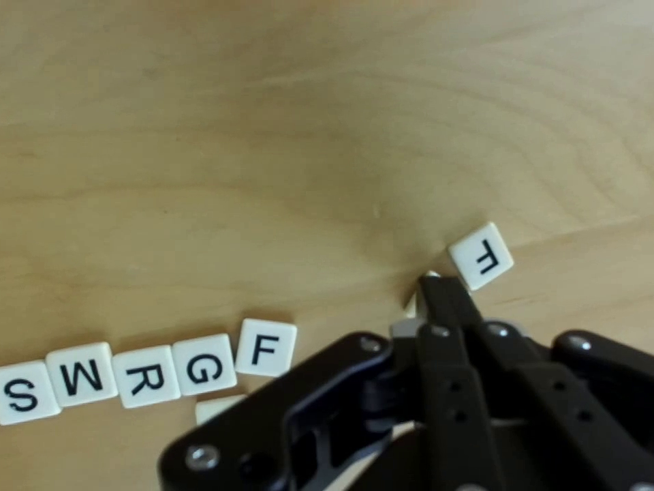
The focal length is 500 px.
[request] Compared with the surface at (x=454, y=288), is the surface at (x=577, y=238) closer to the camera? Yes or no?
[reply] no
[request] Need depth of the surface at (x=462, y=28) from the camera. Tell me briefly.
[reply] It's 161 mm away.
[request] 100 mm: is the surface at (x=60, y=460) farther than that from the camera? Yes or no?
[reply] yes
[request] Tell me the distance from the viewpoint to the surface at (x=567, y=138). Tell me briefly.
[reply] Around 175 mm.
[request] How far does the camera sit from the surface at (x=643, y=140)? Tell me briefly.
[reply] It's 179 mm away.
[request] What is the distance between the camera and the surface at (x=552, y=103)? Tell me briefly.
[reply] It's roughly 171 mm from the lens.
